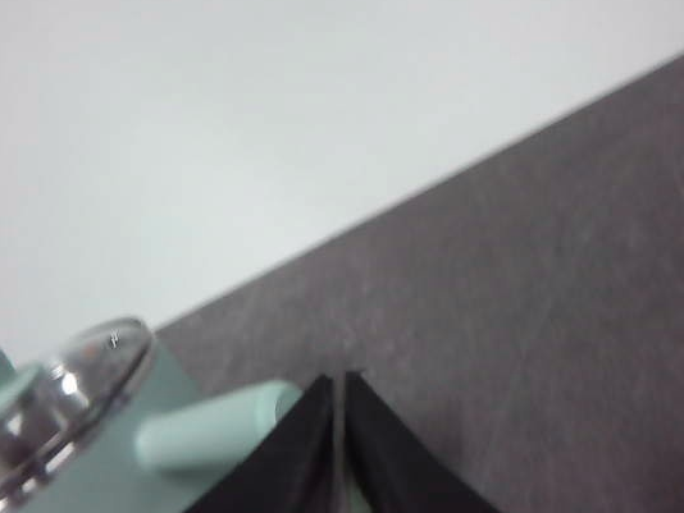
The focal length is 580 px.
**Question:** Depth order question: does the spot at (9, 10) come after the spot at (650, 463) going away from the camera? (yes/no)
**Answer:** yes

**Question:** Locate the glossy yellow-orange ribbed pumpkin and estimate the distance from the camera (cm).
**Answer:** I don't see the glossy yellow-orange ribbed pumpkin anywhere in the frame.

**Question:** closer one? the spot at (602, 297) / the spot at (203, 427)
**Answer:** It's the spot at (203, 427).

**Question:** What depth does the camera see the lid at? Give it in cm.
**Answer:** I'd estimate 28.4 cm.

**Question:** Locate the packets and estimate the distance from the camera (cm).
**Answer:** No packets in view, so I can't say.

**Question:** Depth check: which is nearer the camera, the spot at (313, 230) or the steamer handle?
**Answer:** That's the steamer handle.

